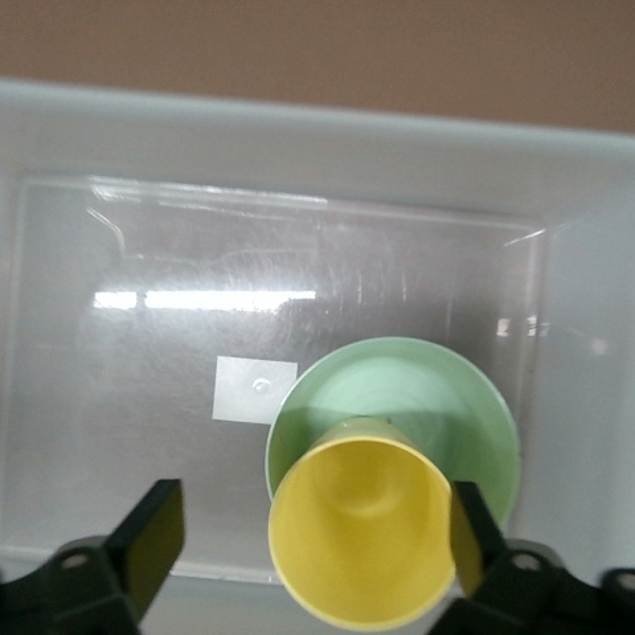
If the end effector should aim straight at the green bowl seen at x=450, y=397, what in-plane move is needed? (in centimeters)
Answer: 6.7 cm to the right and 1.1 cm up.
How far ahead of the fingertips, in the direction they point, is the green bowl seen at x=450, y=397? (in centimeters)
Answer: 12.1 cm or so.
